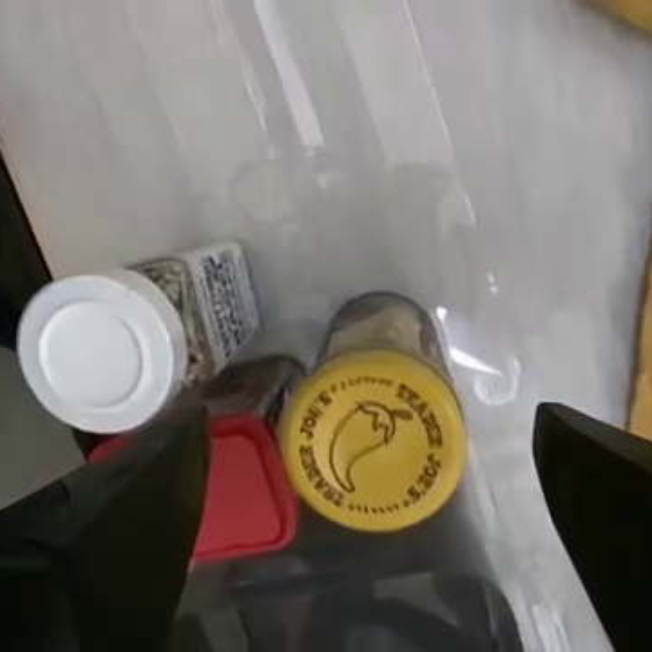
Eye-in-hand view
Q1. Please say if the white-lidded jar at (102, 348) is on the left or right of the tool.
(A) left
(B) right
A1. A

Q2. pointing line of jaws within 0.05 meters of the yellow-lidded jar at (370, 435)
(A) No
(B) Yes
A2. B

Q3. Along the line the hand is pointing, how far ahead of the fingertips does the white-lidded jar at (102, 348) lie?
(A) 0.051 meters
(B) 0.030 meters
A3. A

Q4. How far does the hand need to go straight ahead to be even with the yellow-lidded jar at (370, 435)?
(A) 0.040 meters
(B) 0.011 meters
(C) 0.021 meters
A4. A

